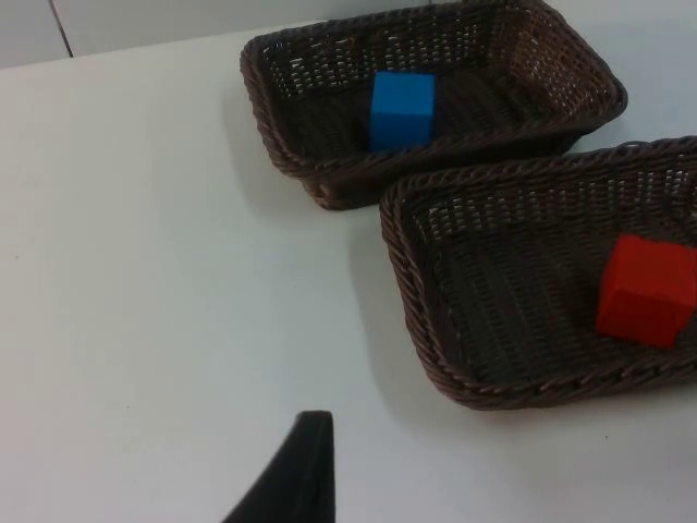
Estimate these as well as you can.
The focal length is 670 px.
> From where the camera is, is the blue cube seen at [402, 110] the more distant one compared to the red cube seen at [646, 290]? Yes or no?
yes
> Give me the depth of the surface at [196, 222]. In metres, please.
0.544
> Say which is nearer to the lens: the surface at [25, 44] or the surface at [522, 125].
surface at [522, 125]
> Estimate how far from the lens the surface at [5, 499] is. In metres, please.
0.399
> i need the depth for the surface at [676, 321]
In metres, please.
0.427
